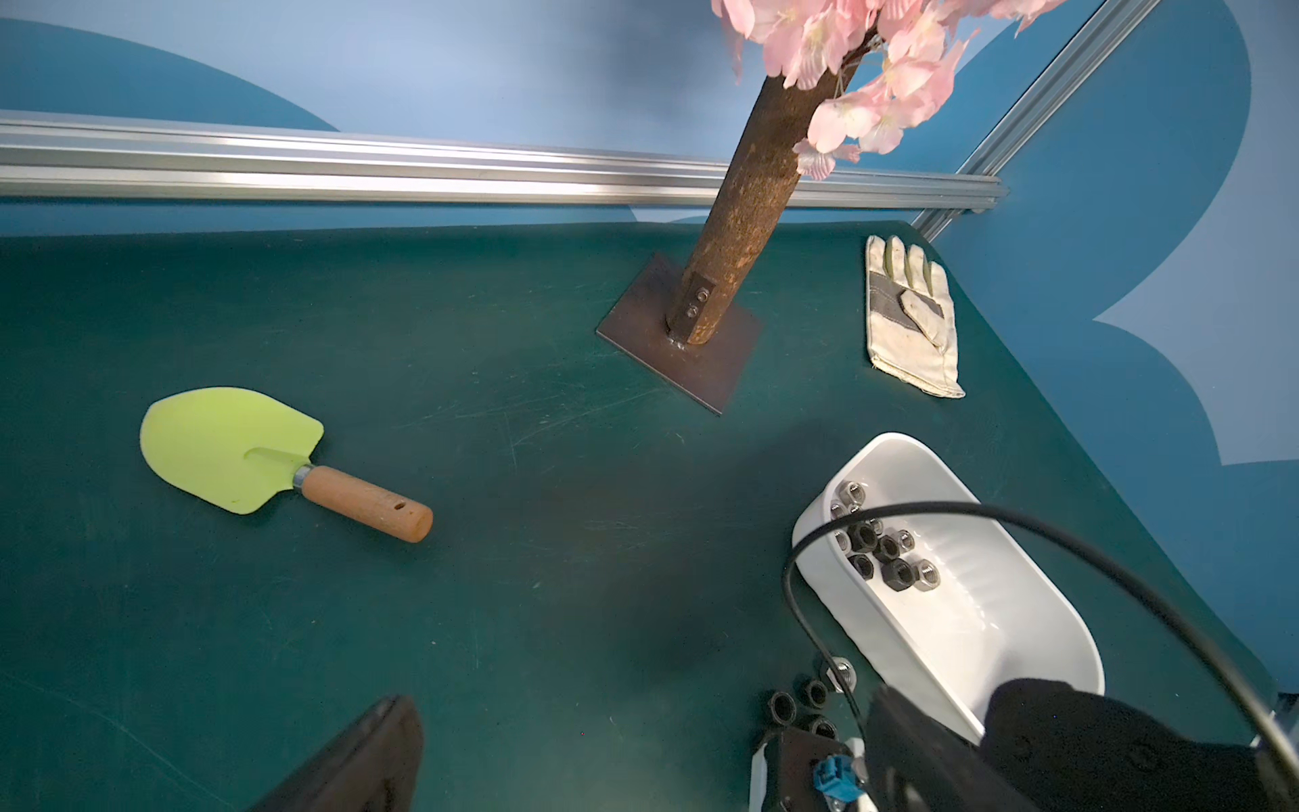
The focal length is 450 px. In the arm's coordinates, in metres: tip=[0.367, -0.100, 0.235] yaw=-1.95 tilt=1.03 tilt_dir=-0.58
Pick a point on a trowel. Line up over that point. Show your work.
Trowel: pixel (232, 450)
Where the gripper would land: (532, 713)
Error right in the picture ≈ -0.202 m
Error up in the picture ≈ 0.135 m
Picture right, in the arm's axes = (cos(yaw), sin(yaw)) = (cos(-1.95), sin(-1.95)) = (-0.370, -0.929)
Picture up, in the arm's axes = (-sin(yaw), cos(yaw)) = (0.929, -0.370)
Move = error right × picture right + error up × picture up = -0.202 × (-0.370, -0.929) + 0.135 × (0.929, -0.370) = (0.200, 0.138) m
Goal = tip + move = (0.367, -0.100) + (0.200, 0.138) = (0.567, 0.038) m
Distance to move = √(0.200² + 0.138²) = 0.243 m
Already lined up (within 0.02 m)? 0.243 ≥ 0.02, so no
